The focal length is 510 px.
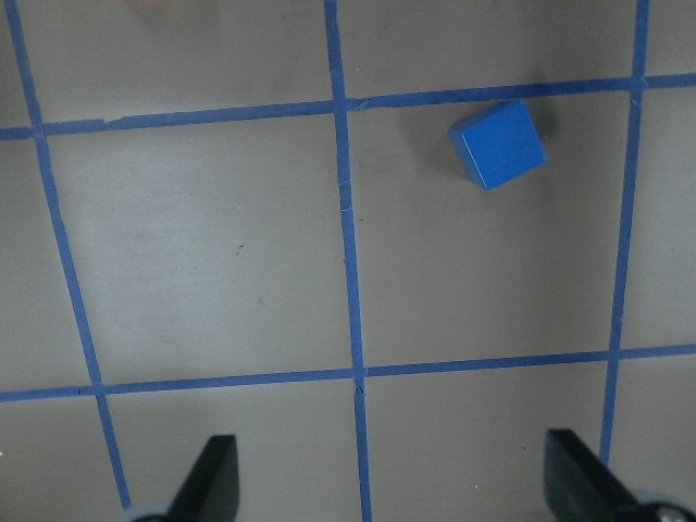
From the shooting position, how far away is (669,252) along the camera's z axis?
44.2cm

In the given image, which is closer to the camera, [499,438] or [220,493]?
[220,493]

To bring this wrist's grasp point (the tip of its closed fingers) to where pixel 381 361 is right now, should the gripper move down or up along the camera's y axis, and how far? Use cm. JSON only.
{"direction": "down", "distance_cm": 3.6}

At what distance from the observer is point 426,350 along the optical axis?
46.8cm

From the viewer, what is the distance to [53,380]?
475mm

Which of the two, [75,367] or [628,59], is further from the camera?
[75,367]

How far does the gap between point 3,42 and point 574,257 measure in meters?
0.498

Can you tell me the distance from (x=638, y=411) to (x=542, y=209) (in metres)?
0.230

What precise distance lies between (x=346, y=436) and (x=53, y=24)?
0.432 m

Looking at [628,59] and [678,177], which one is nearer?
[628,59]

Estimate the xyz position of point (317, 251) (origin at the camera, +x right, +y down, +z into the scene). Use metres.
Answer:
(-0.029, -0.008, 0.440)

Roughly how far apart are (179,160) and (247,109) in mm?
70

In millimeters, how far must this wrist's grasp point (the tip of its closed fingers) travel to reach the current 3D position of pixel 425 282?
296

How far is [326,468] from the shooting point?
505 mm

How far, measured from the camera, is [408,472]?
50.6 centimetres

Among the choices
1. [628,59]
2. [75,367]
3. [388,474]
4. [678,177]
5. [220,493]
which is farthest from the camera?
[388,474]

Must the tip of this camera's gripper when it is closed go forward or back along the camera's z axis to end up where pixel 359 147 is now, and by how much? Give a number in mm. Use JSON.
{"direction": "forward", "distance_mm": 254}

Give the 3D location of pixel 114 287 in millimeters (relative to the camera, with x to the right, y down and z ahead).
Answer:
(-209, 24, 449)

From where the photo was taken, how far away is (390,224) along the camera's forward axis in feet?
1.420

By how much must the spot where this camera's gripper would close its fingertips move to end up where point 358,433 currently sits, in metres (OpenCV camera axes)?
(-0.004, 0.110, 0.333)

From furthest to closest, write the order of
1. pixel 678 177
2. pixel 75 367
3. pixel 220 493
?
pixel 75 367 > pixel 678 177 > pixel 220 493

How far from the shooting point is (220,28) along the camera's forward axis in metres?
0.388

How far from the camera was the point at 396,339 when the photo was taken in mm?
464

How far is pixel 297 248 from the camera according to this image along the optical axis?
1.439 feet

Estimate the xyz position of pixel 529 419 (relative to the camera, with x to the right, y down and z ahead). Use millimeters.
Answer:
(173, 153, 490)

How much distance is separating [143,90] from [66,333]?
0.755 ft

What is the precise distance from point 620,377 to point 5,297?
22.42 inches
